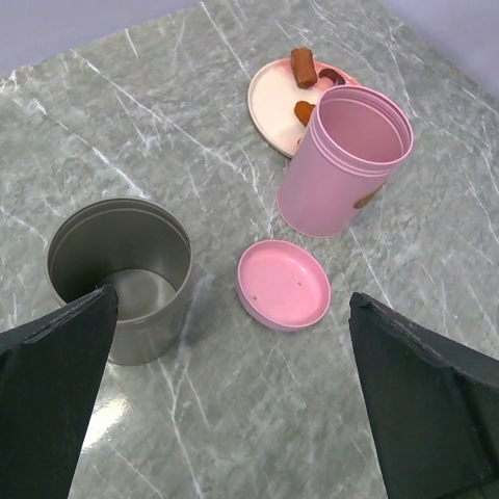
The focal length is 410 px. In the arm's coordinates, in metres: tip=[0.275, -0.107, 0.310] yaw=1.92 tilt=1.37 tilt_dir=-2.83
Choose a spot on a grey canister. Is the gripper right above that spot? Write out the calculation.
Grey canister: at (126, 243)
Spot straight below the gripper: (190, 405)
Error right in the picture: about -0.076 m
Error up in the picture: about 0.131 m
Picture right, in the arm's axes = (cos(yaw), sin(yaw)) = (cos(1.92), sin(1.92)) = (-0.342, 0.940)
Picture up, in the arm's axes = (-sin(yaw), cos(yaw)) = (-0.940, -0.342)
Move = error right * picture right + error up * picture up = -0.076 * (-0.342, 0.940) + 0.131 * (-0.940, -0.342) = (-0.097, -0.116) m
New position = tip + move = (0.275, -0.107) + (-0.097, -0.116) = (0.178, -0.223) m
Length of the move = sqrt((-0.097)^2 + (-0.116)^2) = 0.151 m
Lined up (within 0.02 m)? 0.151 >= 0.02, so no
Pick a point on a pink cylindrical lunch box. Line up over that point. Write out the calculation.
Pink cylindrical lunch box: at (359, 135)
Spot straight below the gripper: (190, 405)
Error right in the picture: about 0.161 m
Error up in the picture: about 0.279 m
Picture right, in the arm's axes = (cos(yaw), sin(yaw)) = (cos(1.92), sin(1.92)) = (-0.342, 0.940)
Picture up, in the arm's axes = (-sin(yaw), cos(yaw)) = (-0.940, -0.342)
Move = error right * picture right + error up * picture up = 0.161 * (-0.342, 0.940) + 0.279 * (-0.940, -0.342) = (-0.317, 0.056) m
New position = tip + move = (0.275, -0.107) + (-0.317, 0.056) = (-0.042, -0.051) m
Length of the move = sqrt((-0.317)^2 + 0.056^2) = 0.322 m
Already lined up (within 0.02 m)? 0.322 >= 0.02, so no
